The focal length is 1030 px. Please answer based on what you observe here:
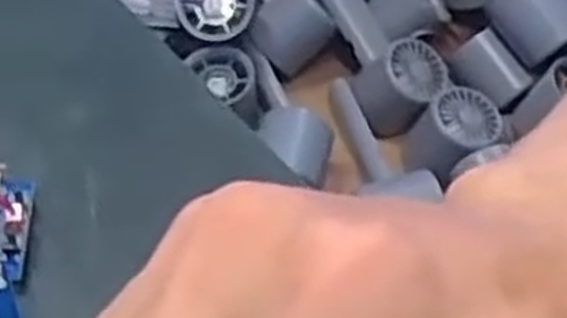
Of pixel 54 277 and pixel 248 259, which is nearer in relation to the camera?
pixel 248 259

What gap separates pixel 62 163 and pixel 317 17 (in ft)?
1.840

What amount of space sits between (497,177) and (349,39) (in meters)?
0.574

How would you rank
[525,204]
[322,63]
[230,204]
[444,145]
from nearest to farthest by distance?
[230,204] → [525,204] → [444,145] → [322,63]

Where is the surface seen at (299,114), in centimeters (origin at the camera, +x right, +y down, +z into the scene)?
(1.1, -3.2, 74.9)

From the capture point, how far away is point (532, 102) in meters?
0.760

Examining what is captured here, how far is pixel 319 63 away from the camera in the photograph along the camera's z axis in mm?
811

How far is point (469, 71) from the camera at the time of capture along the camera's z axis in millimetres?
811

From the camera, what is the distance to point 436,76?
772 mm

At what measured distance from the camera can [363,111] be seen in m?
0.797

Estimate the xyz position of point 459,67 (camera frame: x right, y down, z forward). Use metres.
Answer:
(0.136, -0.070, 0.816)

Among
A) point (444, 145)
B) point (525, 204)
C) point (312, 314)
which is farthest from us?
point (444, 145)

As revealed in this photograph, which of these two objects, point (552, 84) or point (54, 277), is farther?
point (552, 84)

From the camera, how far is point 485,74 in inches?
31.45

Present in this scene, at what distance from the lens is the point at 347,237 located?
0.470ft

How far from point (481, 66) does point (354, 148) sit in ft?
0.376

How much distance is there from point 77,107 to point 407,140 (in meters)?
0.536

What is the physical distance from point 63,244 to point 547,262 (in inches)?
4.49

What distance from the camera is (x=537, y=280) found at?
169mm

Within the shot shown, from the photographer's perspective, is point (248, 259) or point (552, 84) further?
point (552, 84)

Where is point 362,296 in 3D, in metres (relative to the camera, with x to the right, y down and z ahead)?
(0.011, 0.019, 0.139)

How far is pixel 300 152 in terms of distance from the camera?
75.9 centimetres
